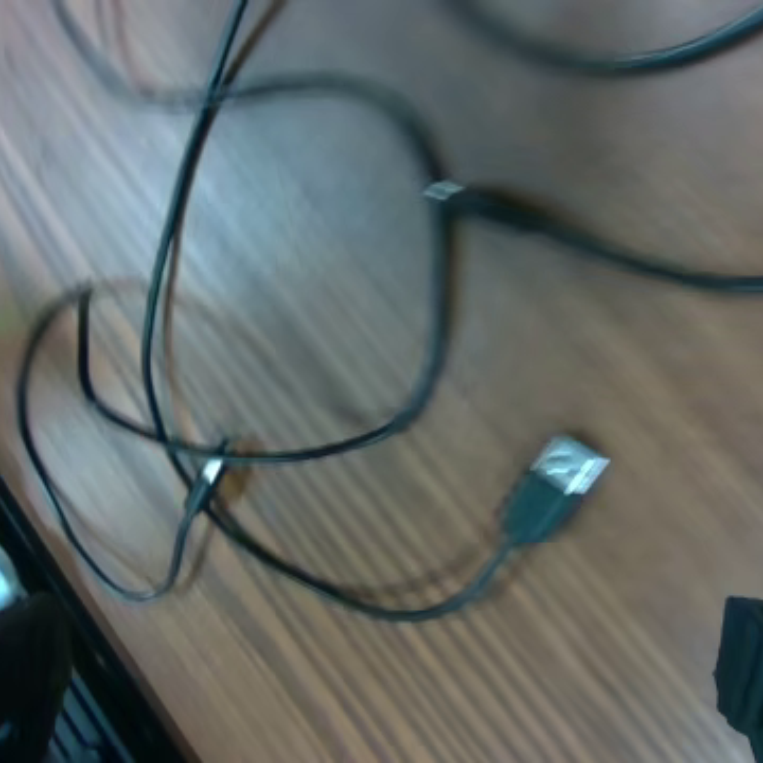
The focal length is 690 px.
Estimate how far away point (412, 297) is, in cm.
19.9
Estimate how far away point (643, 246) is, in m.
0.17
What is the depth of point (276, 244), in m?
0.22
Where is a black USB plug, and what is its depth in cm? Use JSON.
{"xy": [554, 486], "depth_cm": 18.3}
